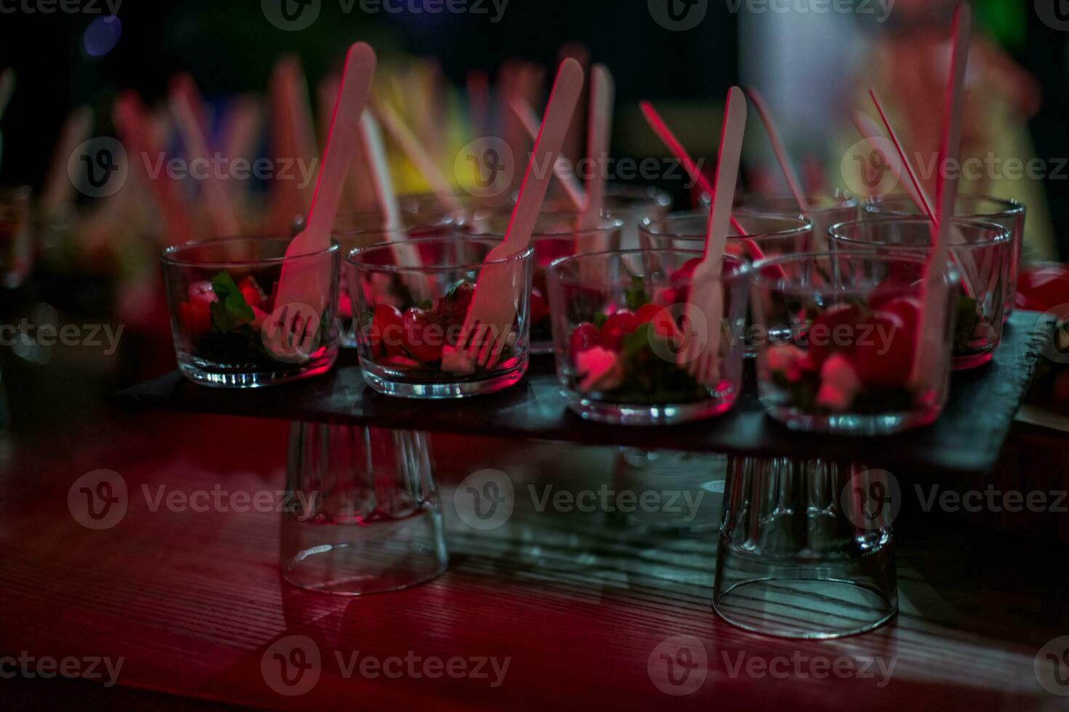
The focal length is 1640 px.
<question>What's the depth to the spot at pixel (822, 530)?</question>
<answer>0.634 meters.</answer>
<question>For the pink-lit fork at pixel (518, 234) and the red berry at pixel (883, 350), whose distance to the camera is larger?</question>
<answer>The pink-lit fork.</answer>
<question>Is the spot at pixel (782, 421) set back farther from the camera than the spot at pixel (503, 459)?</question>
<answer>No.</answer>
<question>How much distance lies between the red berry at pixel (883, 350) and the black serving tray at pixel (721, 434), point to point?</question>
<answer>0.065 meters.</answer>
